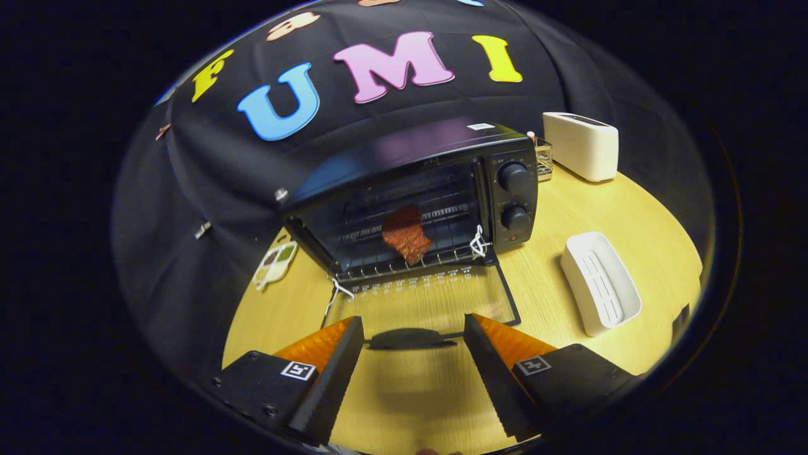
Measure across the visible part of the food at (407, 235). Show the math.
Real size ≈ 5.2 cm
Edges: (388, 246), (422, 228)
Size in pixels = √((422 - 388)² + (246 - 228)²) = 38 px
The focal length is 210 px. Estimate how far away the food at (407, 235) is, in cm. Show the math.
Depth = focal length · real size / size in pixels = 210 · 5.2 / 38 = 28.7 cm
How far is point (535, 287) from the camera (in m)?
0.235
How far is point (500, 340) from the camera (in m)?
0.096
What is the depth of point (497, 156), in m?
0.183
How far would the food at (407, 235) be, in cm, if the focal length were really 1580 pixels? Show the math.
Depth = focal length · real size / size in pixels = 1580 · 5.2 / 38 = 216.2 cm
